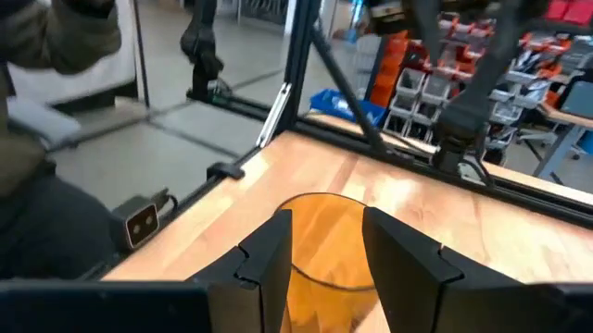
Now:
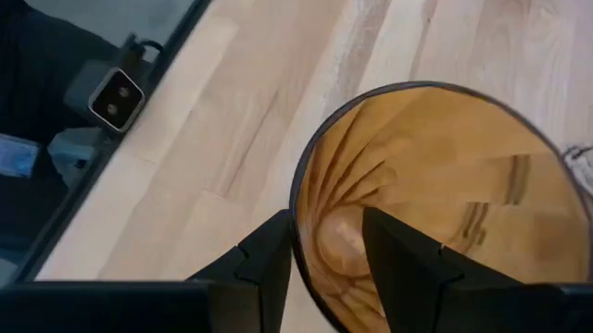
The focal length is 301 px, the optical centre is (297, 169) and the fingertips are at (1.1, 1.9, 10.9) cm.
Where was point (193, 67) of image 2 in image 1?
[197, 218]
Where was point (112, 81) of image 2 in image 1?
[146, 210]
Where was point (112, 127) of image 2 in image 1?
[129, 242]
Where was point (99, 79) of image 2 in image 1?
[140, 206]
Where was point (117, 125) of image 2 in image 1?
[133, 242]
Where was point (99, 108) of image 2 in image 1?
[130, 225]
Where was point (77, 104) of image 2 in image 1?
[118, 217]
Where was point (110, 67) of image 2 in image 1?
[149, 201]
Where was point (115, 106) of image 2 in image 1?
[139, 228]
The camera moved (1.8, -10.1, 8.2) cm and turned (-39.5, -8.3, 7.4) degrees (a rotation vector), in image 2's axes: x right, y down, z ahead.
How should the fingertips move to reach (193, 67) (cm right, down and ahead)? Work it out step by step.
Match in image 1: (197, 218)
Lens distortion: small
With the camera's turn undone = (197, 218) rotated by (39.5, 8.3, -7.4) degrees = (229, 8)
Shift in y = 8 - 67 = -59 px
Pixels from centre = 8 - 169 = -161 px
Depth = (focal length * move down - pixels from centre * move ahead) / shift = (301 * (-10.1) - (-161) * 8.2) / (-59) = (-3040.1 - (-1320.2)) / (-59) = -1719.9 / (-59) = 29.2 cm
Right of the camera ~ -10.2 cm
Down from the camera ~ -10.0 cm
Offset = (right, down, depth) - fingertips = (-10.2, -10.0, 29.2) - (1.1, 1.9, 10.9) = (-11.3, -11.9, 18.3) cm
Between the fingers? no
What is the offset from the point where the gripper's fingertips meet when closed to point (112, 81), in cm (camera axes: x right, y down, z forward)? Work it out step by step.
Match in image 1: (146, 210)
Lens distortion: small
With the camera's turn undone = (146, 210) rotated by (39.5, 8.3, -7.4) degrees = (175, 8)
Shift in y = 8 - 81 = -73 px
Pixels from centre = 8 - 169 = -161 px
Depth = (focal length * move down - pixels from centre * move ahead) / shift = (301 * (-10.1) - (-161) * 8.2) / (-73) = (-3040.1 - (-1320.2)) / (-73) = -1719.9 / (-73) = 23.6 cm
Right of the camera ~ -14.7 cm
Down from the camera ~ -7.0 cm
Offset = (right, down, depth) - fingertips = (-14.7, -7.0, 23.6) - (1.1, 1.9, 10.9) = (-15.8, -8.9, 12.7) cm
Between the fingers? no
